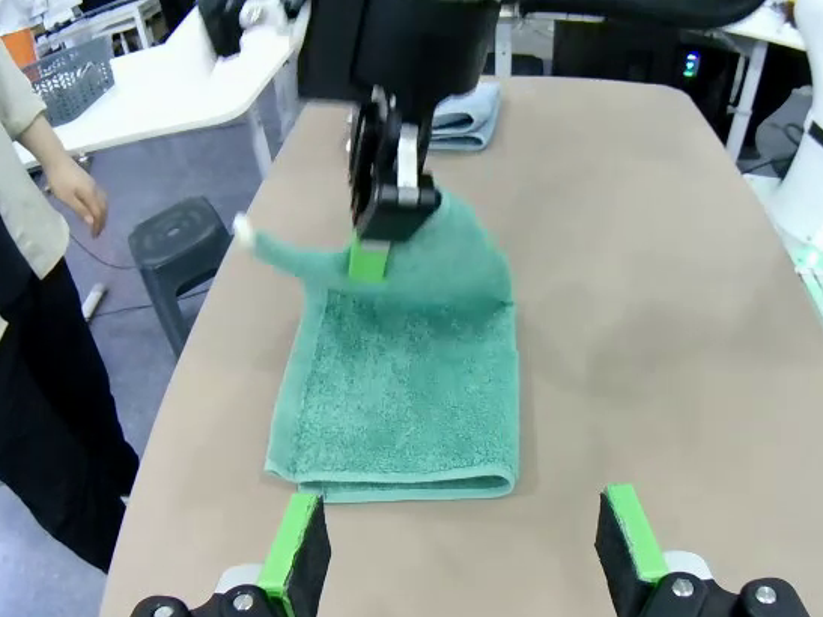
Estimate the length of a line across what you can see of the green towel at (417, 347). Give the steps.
True size ≈ 18.1 cm
Endpoints: (290, 355), (514, 342)
Apparent size = √((514 - 290)² + (355 - 342)²) = 224 px
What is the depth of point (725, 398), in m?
0.402
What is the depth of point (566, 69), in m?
1.817
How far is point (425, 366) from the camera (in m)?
0.423
